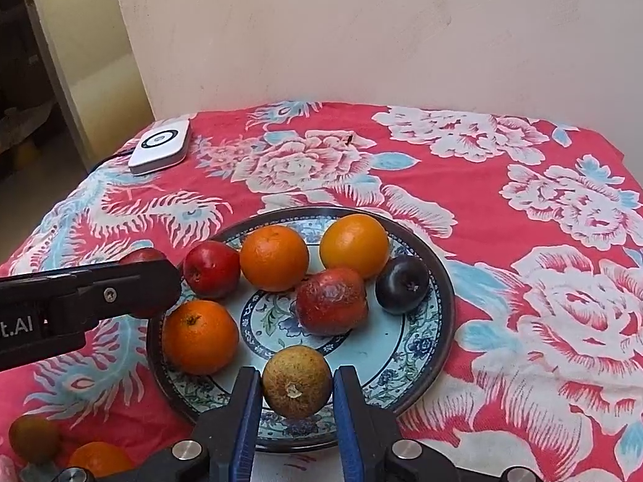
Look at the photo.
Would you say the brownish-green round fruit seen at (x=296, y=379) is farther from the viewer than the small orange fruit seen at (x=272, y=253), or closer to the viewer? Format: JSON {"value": "closer"}
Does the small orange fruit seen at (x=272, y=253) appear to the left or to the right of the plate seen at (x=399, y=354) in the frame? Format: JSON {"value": "left"}
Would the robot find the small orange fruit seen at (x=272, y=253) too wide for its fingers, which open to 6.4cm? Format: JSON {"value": false}
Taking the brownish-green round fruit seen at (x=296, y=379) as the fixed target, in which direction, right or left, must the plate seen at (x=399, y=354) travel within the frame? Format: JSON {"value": "left"}
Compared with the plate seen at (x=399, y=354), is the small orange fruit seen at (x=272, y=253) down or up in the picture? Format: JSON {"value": "up"}
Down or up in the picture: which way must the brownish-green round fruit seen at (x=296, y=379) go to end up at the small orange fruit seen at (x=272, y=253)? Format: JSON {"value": "up"}
